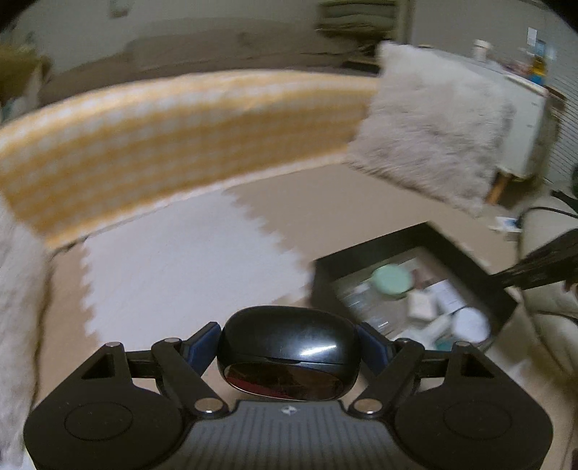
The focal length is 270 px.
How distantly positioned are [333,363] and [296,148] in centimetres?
52.0

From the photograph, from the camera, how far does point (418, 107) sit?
18.25 inches

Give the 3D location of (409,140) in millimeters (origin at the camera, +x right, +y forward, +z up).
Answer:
(264, 501, 268)

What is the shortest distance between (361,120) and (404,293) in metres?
0.470

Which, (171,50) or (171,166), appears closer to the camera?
(171,166)

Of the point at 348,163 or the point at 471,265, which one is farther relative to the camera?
the point at 348,163

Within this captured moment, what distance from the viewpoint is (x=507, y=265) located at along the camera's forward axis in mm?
387

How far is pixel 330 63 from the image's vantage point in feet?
4.972

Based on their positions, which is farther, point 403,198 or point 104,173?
point 403,198

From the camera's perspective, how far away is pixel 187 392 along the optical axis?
0.065 m

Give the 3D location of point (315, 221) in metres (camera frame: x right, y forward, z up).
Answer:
(0.046, 0.438, 0.070)

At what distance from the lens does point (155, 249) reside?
0.367m

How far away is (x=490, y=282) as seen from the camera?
26.4cm

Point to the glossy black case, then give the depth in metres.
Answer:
(287, 353), 0.113 metres

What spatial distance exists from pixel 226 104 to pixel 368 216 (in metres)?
0.310

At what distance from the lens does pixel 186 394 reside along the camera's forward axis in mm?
64

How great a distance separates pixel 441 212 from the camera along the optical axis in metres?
0.501

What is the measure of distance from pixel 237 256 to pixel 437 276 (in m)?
0.284
